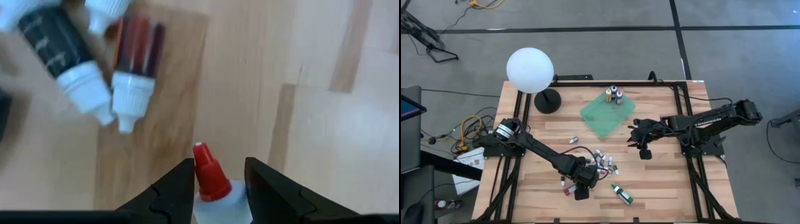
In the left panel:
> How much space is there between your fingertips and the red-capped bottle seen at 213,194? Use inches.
The red-capped bottle seen at 213,194 sits 0.5 in from the gripper's fingertips.
